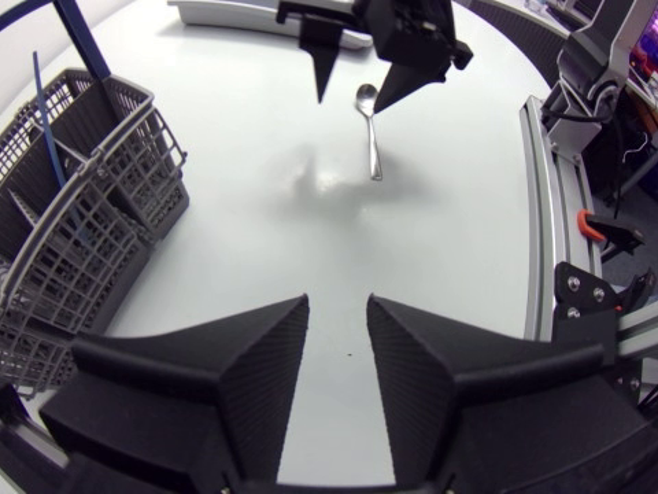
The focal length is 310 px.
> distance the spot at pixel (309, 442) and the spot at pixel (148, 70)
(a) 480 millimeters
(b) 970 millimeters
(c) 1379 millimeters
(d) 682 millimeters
a
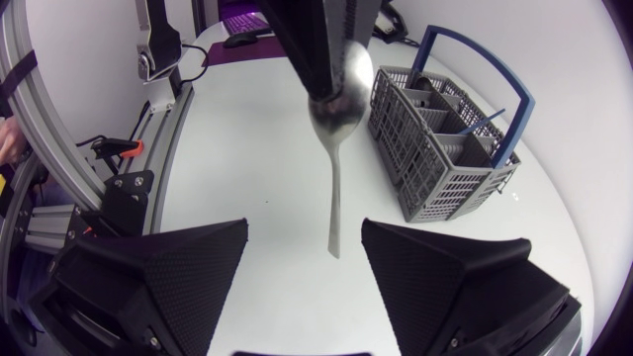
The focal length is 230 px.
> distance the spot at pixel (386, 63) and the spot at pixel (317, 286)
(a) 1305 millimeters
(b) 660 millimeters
b
